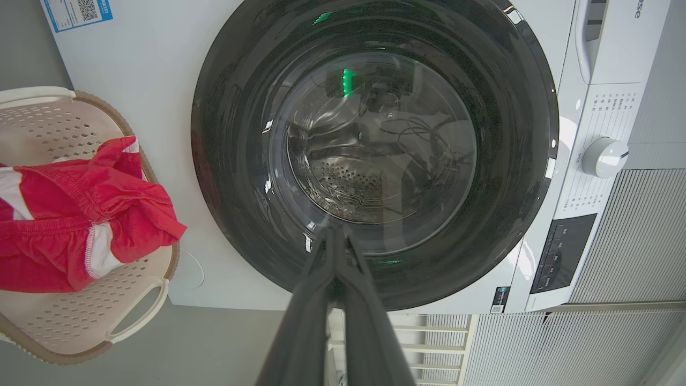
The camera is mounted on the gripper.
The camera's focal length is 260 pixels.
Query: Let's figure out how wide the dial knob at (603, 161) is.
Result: ~4.9 centimeters
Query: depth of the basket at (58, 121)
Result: ~28.2 centimeters
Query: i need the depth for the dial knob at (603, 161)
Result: ~30.2 centimeters
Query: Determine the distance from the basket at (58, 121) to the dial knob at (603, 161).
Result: ~64.6 centimeters
